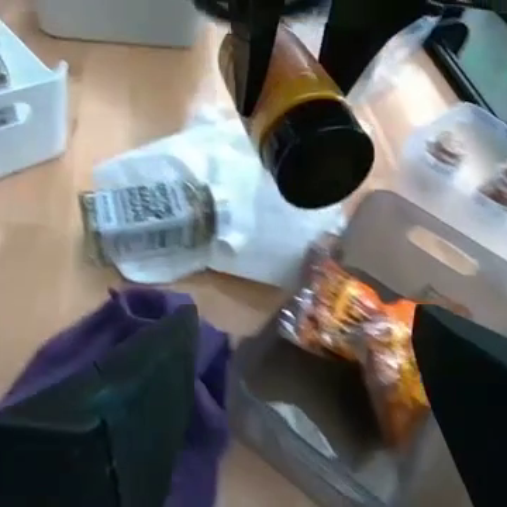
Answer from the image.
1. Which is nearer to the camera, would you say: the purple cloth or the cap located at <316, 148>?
the cap
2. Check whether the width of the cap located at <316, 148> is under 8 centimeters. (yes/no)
yes
